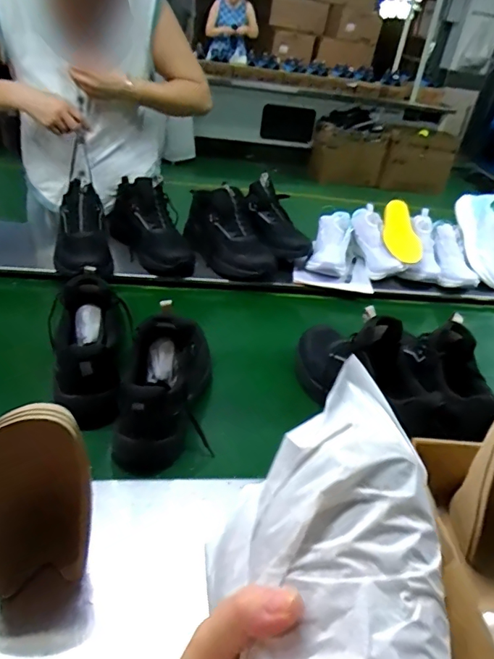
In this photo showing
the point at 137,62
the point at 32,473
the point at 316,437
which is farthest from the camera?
the point at 137,62

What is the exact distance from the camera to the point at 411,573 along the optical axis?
0.744 ft

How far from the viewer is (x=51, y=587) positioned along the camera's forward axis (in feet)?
1.628

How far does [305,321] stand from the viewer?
3.446ft

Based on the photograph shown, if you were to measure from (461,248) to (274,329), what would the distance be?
54.6cm

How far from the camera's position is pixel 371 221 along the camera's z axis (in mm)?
1192

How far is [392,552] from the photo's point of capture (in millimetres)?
233

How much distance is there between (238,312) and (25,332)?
45.0 centimetres

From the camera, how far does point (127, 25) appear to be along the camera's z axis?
0.929 m

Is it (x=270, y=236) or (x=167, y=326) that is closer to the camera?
(x=167, y=326)

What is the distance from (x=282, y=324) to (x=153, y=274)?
0.305 m

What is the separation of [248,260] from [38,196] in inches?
20.53

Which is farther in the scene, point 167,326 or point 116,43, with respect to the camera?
point 116,43

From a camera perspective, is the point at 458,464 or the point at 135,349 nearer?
the point at 458,464

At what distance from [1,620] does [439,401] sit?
586 mm

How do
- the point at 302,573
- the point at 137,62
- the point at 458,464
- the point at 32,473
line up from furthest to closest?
the point at 137,62, the point at 458,464, the point at 32,473, the point at 302,573

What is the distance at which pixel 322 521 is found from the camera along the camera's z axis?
9.55 inches

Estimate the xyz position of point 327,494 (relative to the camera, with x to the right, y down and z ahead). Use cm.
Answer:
(4.1, 8.4, 24.6)

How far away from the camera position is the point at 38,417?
0.434 meters

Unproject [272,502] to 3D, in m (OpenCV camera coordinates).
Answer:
(0.014, 0.093, 0.261)

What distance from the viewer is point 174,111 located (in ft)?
3.619

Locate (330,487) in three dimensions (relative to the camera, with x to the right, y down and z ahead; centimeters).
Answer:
(4.2, 8.0, 24.6)

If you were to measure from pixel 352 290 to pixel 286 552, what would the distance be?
0.959m
